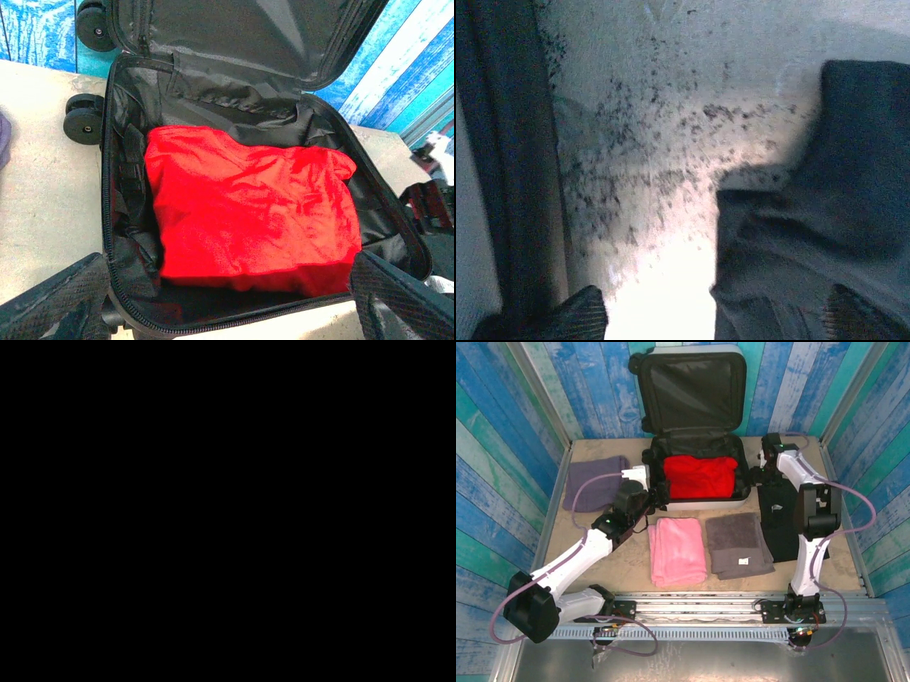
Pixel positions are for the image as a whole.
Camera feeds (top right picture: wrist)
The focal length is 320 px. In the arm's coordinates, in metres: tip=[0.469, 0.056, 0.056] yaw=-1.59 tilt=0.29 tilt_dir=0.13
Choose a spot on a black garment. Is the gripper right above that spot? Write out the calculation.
Black garment: at (855, 203)
Where the gripper would land: (719, 245)
Gap right in the image ≈ 0.053 m
Gap up in the image ≈ 0.022 m
Image right, in the arm's axes = (cos(yaw), sin(yaw)) = (cos(-1.59), sin(-1.59)) = (-0.019, -1.000)
Image up, in the arm's axes = (-sin(yaw), cos(yaw)) = (1.000, -0.019)
Move = gap right × image right + gap up × image up = 0.053 × (-0.019, -1.000) + 0.022 × (1.000, -0.019) = (0.021, -0.053) m
Goal = tip + move = (0.469, 0.056) + (0.021, -0.053) = (0.490, 0.003) m
Distance to move = √(0.021² + (-0.053)²) = 0.057 m
Lined up (within 0.02 m)? 0.057 ≥ 0.02, so no
